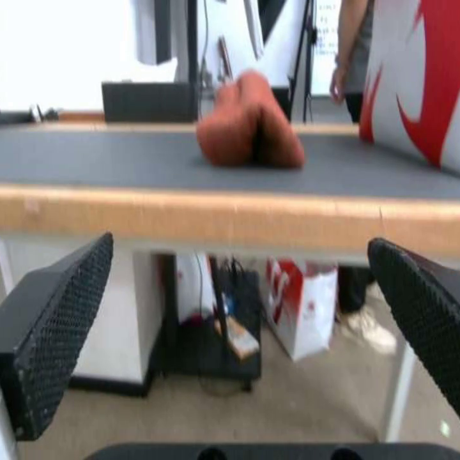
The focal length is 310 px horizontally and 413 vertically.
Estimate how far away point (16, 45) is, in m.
1.053
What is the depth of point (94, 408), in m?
1.118
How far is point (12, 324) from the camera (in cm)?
7.2
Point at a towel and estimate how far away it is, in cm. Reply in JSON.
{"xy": [250, 122], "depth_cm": 33.2}
